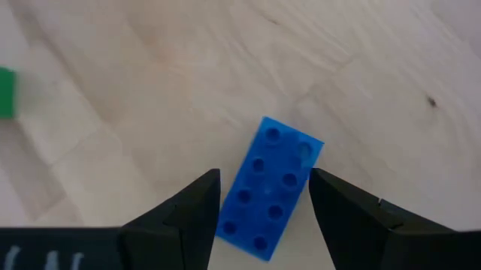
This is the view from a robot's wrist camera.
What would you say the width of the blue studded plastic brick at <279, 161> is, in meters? 0.03m
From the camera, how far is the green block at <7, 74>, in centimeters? 16cm
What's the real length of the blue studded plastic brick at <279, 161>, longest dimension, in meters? 0.06m
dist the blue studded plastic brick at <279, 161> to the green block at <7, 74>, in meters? 0.19m
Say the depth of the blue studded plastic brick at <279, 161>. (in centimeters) 11cm
